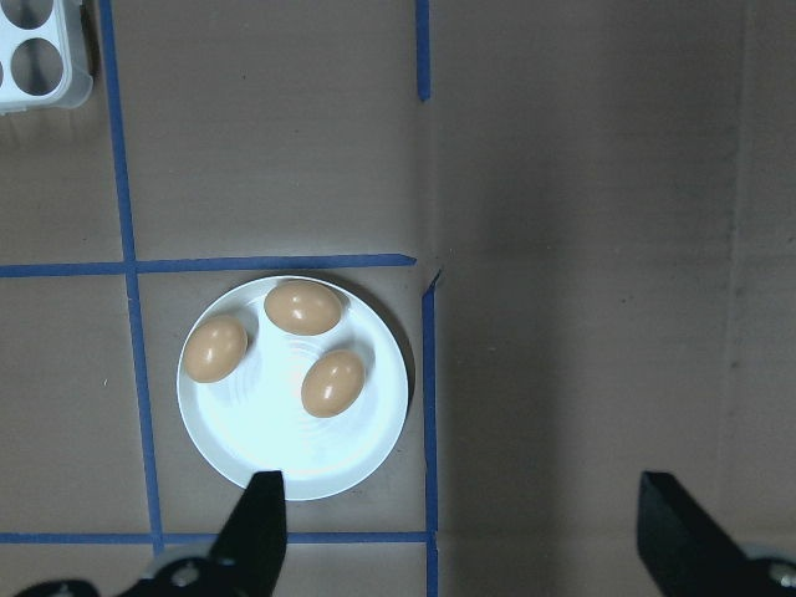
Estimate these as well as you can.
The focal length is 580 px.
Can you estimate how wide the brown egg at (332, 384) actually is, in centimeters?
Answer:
5.5 centimeters.
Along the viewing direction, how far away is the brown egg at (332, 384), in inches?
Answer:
16.9 inches.
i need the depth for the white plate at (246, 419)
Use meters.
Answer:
0.471 meters.
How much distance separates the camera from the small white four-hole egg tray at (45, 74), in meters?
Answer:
0.429 meters.
